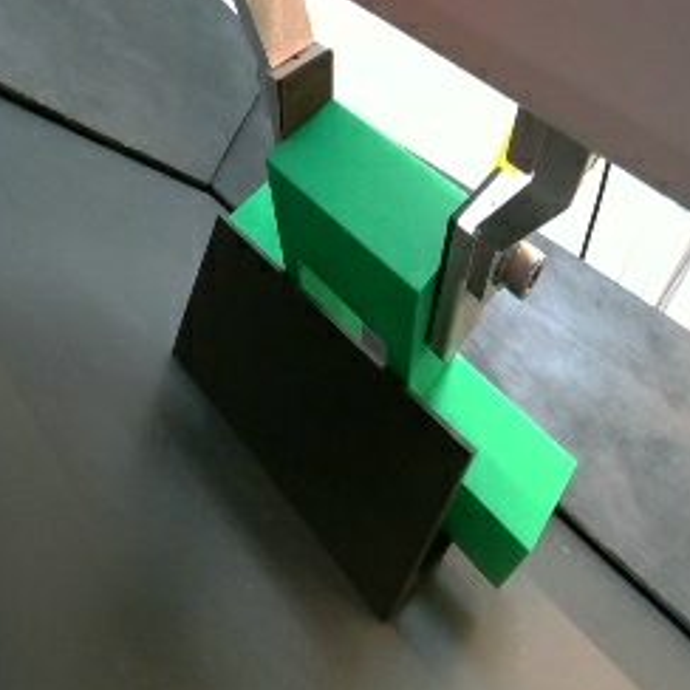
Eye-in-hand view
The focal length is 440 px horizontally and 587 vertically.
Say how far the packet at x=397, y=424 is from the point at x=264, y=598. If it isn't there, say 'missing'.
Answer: missing
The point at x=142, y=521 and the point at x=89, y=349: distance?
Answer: 0.067 meters
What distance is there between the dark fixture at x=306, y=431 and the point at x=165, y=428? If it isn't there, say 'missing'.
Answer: 0.047 meters
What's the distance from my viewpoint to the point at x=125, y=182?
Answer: 0.348 meters
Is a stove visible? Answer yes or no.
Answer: no
